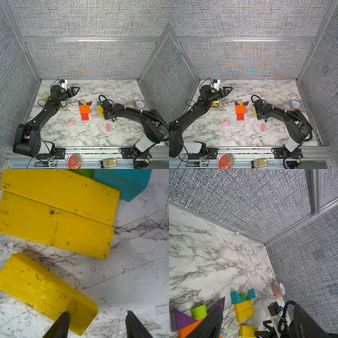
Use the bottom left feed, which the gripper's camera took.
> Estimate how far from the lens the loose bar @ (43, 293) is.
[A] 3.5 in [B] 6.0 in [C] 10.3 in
[A]
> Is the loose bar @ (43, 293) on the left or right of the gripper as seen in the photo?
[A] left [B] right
[A]
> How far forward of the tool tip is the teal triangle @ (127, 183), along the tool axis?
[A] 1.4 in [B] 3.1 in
[A]
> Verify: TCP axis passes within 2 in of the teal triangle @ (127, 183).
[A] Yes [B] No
[B]
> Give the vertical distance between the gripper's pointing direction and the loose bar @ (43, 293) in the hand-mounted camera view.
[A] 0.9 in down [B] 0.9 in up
[B]
